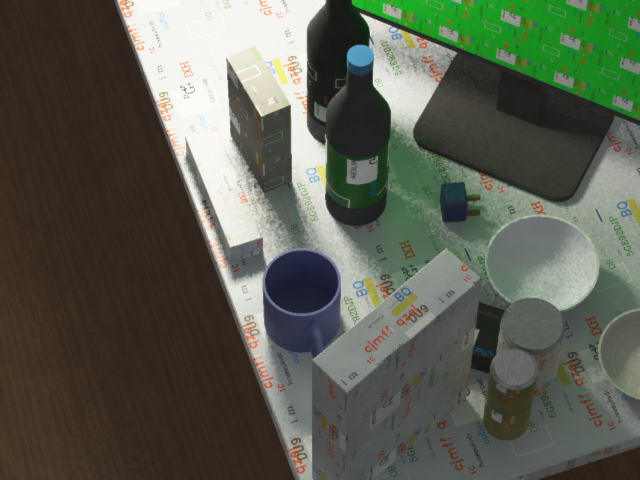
### Depth reading at the box near 394,372?
about 2.36 meters

### I want to know how far the mug near 302,300 is from the camera.
about 2.66 meters

### The bowl near 542,261 is how far from the camera?
about 2.69 meters

